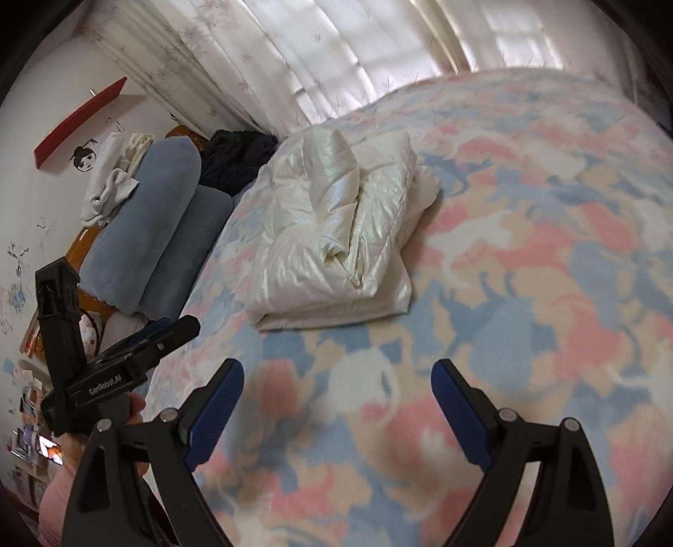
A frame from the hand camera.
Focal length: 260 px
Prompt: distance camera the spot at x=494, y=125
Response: Depth: 40 cm.

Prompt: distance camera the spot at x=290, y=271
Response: Depth: 29 cm.

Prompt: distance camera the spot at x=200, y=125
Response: Depth: 114 cm.

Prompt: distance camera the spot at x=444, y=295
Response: Depth: 31 cm.

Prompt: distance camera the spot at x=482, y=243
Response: Depth: 31 cm.

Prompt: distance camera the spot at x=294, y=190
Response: Depth: 35 cm.

